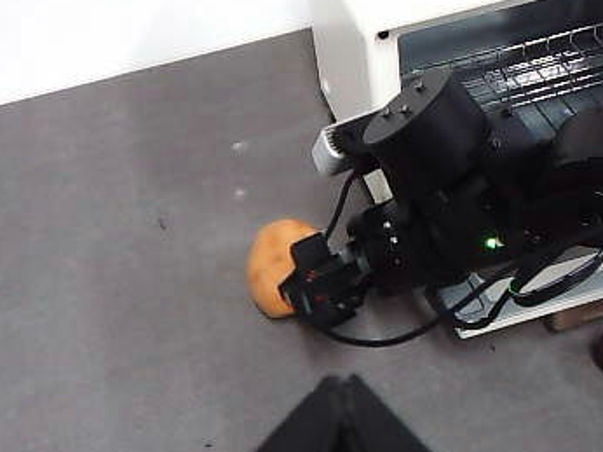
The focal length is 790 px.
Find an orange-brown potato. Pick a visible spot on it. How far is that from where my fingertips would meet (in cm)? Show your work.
Where the fingertips would meet: at (347, 432), depth ≈ 12.3 cm
Orange-brown potato: at (267, 262), depth ≈ 61.2 cm
Forward = object depth - fingertip depth = 61.2 - 12.3 = 48.9 cm
Right of the fingertips ≈ -5.8 cm
Down from the fingertips ≈ -1.4 cm
Distance = √(forward² + right² + down²) = √(48.9² + (-5.8)² + (-1.4)²) = 49.3 cm
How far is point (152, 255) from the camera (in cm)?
69.0
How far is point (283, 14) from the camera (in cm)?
92.5
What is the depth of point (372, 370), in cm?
57.9
